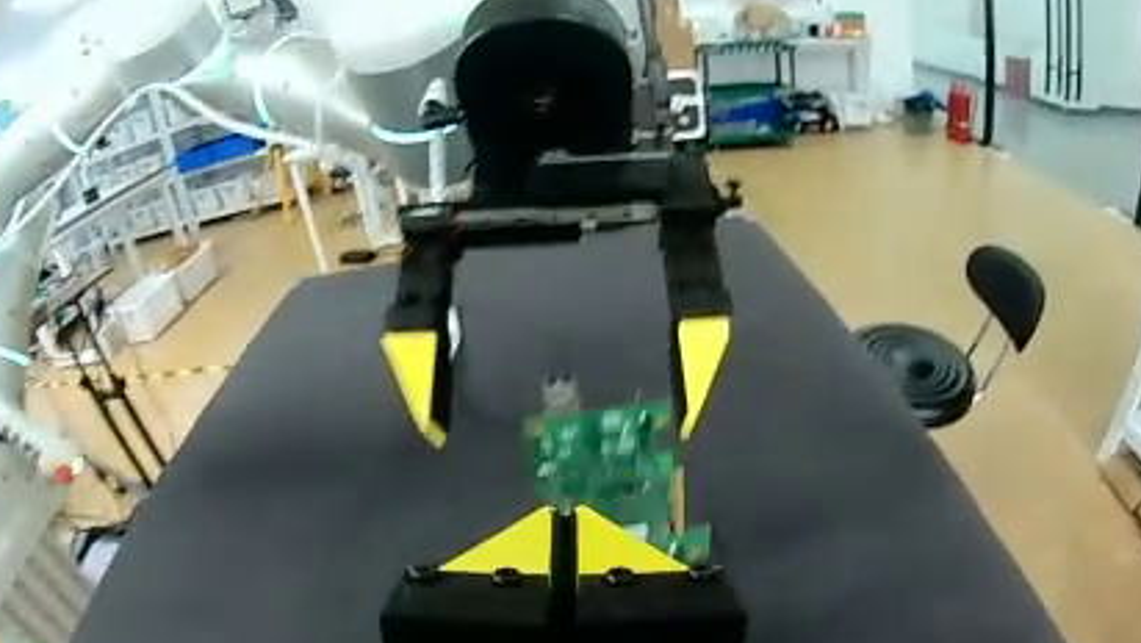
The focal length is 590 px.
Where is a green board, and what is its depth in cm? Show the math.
Location: (607, 461)
Opposite edges: (538, 496), (678, 481)
Size in pixels = sqrt((678 - 538)**2 + (496 - 481)**2) = 141 px
Real size ~ 6.8 cm
Depth = focal length * real size / size in pixels = 590 * 6.8 / 141 = 28.5 cm
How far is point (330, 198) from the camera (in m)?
3.765
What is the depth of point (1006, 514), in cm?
103.8
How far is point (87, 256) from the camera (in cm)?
374.0
